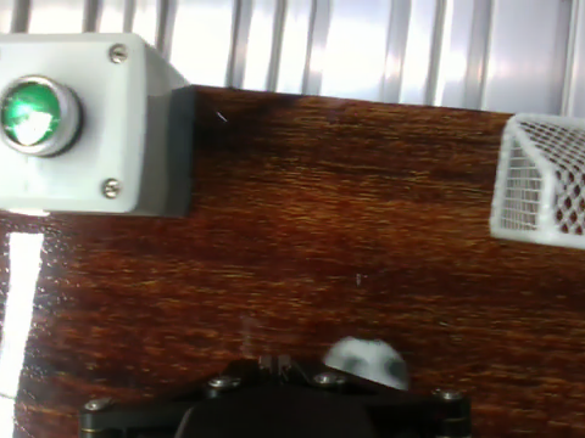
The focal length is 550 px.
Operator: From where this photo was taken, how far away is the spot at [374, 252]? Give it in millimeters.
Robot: 273 mm from the camera.
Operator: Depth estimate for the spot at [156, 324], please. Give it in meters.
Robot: Roughly 0.282 m from the viewpoint.
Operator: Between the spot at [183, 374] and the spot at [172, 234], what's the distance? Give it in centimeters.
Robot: Approximately 7.1 cm.
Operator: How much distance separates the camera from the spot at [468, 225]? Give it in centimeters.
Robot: The camera is 26.9 cm from the spot at [468, 225].
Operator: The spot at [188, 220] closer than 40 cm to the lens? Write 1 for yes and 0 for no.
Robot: 1
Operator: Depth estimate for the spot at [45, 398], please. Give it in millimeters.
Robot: Roughly 287 mm from the viewpoint.
